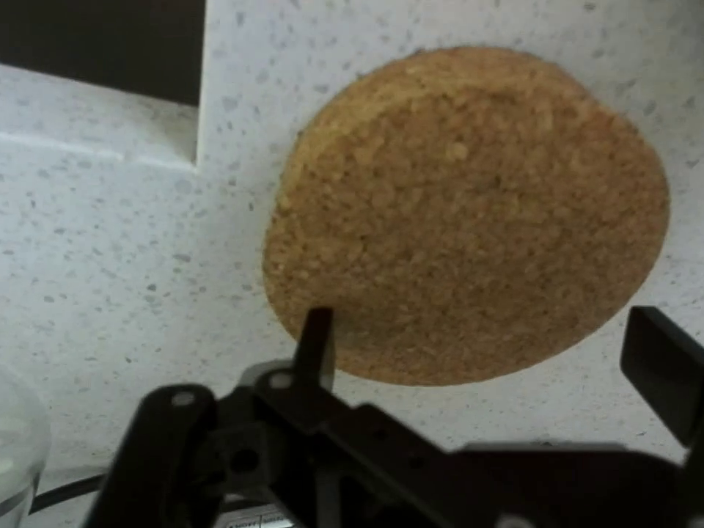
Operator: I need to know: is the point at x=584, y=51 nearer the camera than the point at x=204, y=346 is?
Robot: Yes
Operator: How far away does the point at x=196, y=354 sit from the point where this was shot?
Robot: 21.7 centimeters.
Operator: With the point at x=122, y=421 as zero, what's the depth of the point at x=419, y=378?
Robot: Looks like -6.4 centimeters.
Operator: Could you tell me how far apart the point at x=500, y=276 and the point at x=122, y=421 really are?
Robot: I get 18.7 centimeters.
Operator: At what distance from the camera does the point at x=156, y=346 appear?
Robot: 21.2 centimeters, roughly.
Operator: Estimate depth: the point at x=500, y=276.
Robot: About 14.9 centimeters from the camera.
